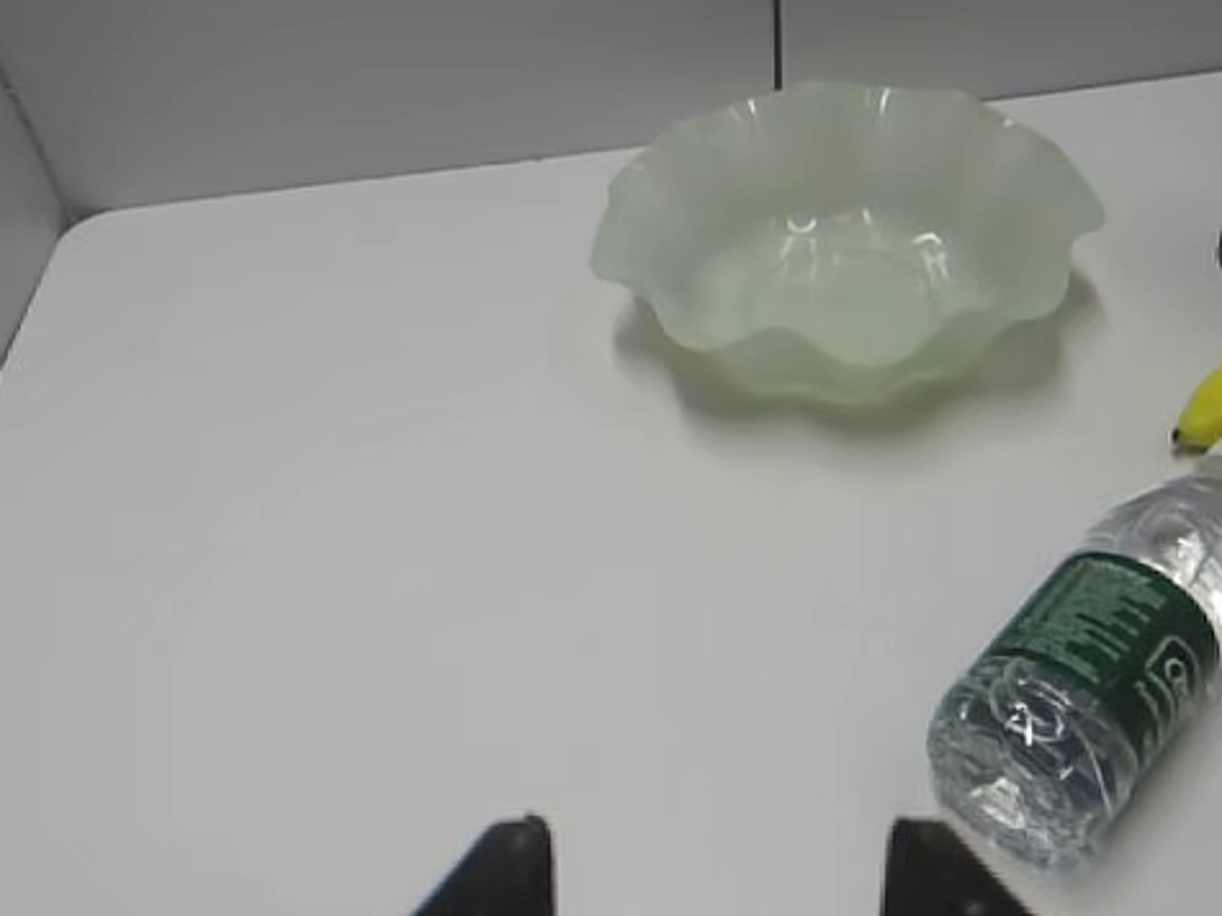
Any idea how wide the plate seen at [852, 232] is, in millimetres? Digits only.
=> 205
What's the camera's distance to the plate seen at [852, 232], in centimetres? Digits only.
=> 62.0
